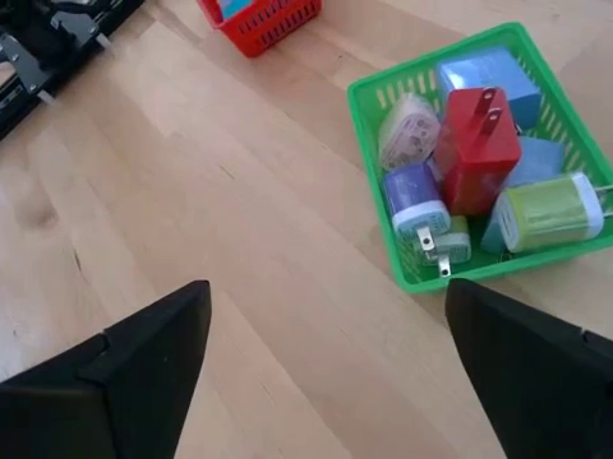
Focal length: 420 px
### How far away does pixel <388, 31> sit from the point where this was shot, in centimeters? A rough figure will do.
37

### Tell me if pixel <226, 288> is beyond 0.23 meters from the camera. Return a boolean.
true

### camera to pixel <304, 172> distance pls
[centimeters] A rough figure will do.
34

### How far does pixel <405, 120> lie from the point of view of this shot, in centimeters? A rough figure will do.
26

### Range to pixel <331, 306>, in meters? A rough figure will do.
0.29

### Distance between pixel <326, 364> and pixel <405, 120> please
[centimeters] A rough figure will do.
16

